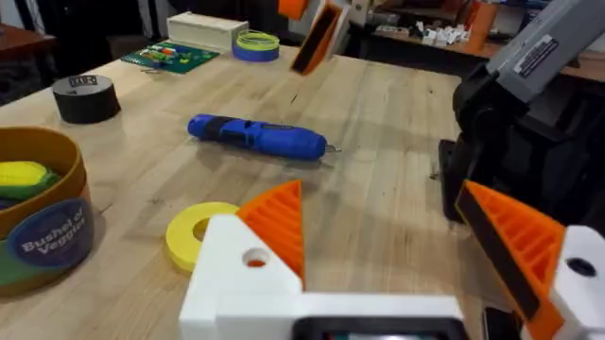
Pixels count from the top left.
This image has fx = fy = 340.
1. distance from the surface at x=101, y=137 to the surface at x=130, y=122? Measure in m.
0.057
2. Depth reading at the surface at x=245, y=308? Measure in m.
0.101
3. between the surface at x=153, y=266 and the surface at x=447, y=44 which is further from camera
surface at x=447, y=44
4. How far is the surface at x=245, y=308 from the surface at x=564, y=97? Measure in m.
2.048
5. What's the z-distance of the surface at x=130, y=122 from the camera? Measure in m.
0.559
